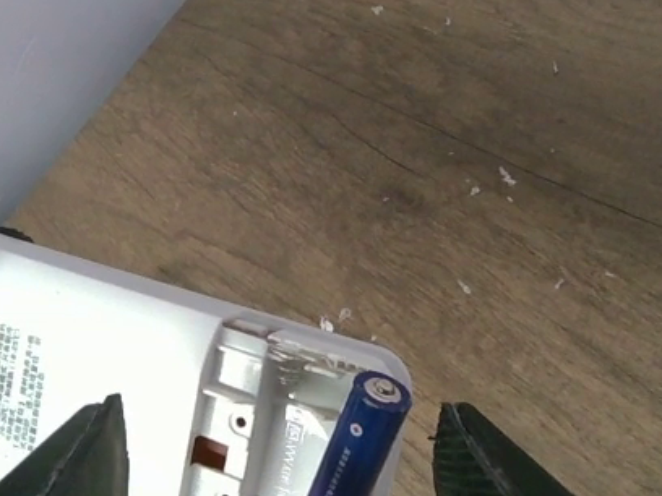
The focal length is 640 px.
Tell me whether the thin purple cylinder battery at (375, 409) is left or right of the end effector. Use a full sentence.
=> With respect to the fingers, the thin purple cylinder battery is located on the right.
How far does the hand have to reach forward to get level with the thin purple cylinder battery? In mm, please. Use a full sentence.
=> The gripper's remaining advance to be level with the thin purple cylinder battery is 12 mm.
